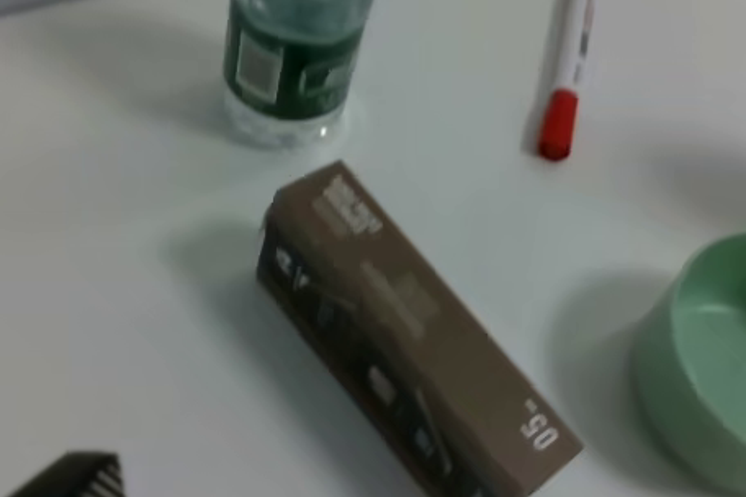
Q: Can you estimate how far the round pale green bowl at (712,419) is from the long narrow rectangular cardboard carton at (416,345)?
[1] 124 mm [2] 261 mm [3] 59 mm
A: 1
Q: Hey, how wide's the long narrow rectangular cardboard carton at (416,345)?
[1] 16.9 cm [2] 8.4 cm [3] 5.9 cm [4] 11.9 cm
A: 3
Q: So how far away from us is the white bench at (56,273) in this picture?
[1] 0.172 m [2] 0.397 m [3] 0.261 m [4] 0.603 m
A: 2
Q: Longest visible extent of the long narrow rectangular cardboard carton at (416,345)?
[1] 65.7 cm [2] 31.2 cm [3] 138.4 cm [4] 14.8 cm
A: 4
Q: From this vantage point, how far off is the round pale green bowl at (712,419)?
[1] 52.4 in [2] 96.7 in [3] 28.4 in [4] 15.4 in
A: 4
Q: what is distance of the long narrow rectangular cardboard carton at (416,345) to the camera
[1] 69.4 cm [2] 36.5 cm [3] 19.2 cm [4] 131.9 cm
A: 2
